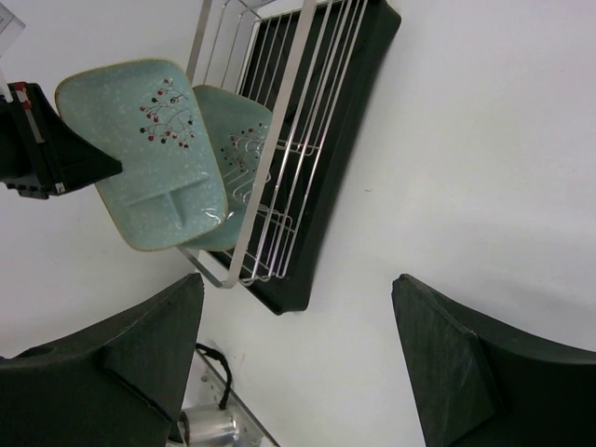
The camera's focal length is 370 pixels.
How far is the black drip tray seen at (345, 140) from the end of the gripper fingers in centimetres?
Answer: That's about 33.5 cm.
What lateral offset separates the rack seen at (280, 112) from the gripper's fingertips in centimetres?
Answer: Approximately 2.0 cm left.
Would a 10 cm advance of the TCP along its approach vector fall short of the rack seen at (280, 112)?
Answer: Yep.
